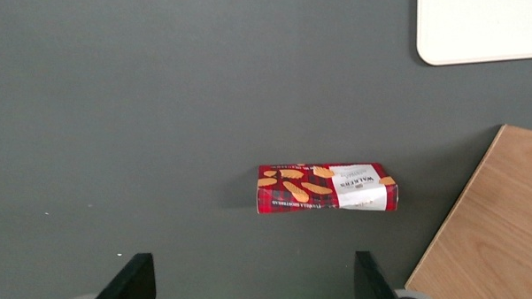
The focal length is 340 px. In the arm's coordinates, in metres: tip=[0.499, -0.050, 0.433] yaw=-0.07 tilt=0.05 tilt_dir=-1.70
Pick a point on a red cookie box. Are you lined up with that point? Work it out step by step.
Red cookie box: pixel (327, 188)
Going straight down, the gripper lands at: (269, 121)
Gap right in the picture ≈ 0.091 m
Gap up in the picture ≈ -0.098 m
Picture right, in the arm's axes = (cos(yaw), sin(yaw)) = (cos(-0.07), sin(-0.07)) = (0.998, -0.070)
Picture up, in the arm's axes = (-sin(yaw), cos(yaw)) = (0.070, 0.998)
Move = gap right · picture right + gap up · picture up = 0.091 · (0.998, -0.070) + (-0.098) · (0.070, 0.998) = (0.084, -0.104) m
Target = tip + move = (0.499, -0.050) + (0.084, -0.104) = (0.583, -0.154) m
Length of the move = √(0.084² + (-0.104)²) = 0.134 m
Lined up (within 0.02 m)? 0.134 ≥ 0.02, so no
